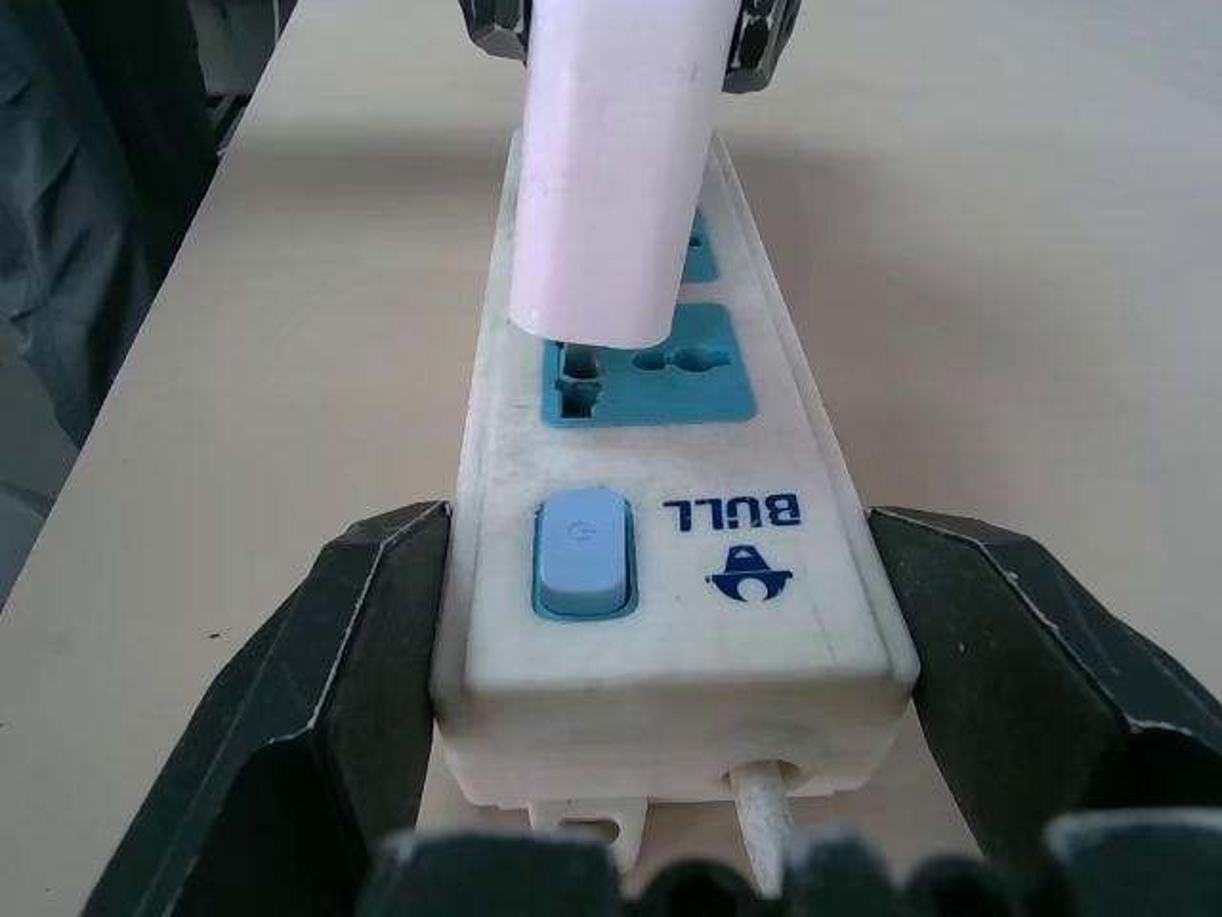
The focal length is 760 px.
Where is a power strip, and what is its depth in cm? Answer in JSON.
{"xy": [673, 616], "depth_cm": 8.6}
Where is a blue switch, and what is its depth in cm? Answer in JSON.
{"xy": [583, 535], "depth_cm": 9.1}
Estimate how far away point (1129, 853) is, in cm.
4.8
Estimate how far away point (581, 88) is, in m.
0.08
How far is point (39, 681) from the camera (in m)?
0.12
